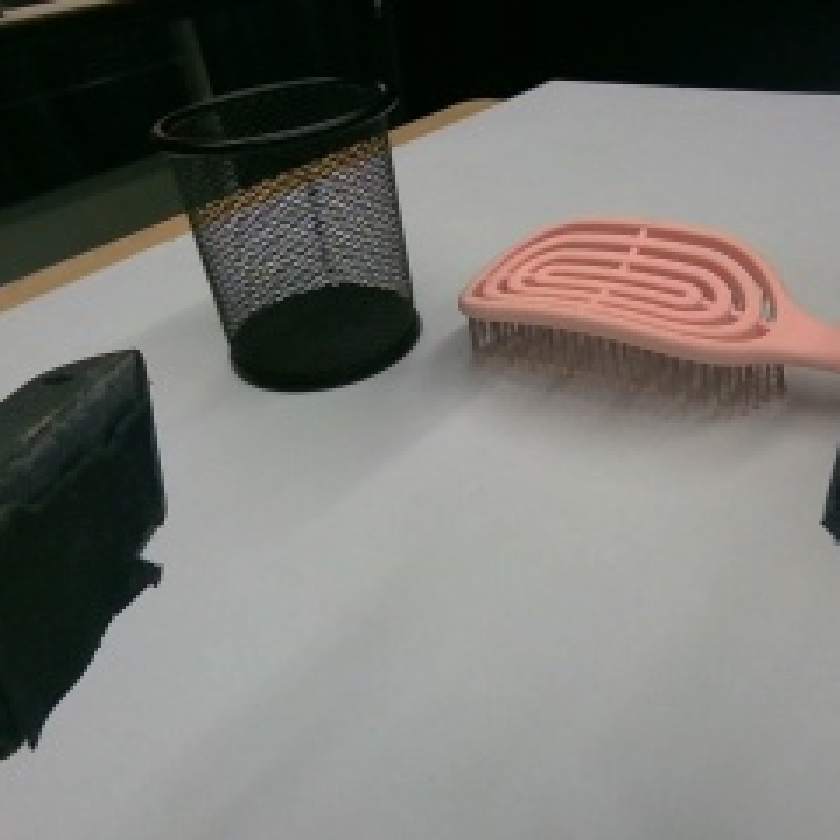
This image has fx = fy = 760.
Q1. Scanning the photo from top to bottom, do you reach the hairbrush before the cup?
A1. no

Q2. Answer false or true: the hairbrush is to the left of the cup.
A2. false

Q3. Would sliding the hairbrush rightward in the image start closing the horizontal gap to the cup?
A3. no

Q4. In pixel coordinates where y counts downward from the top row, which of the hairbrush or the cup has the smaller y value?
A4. the cup

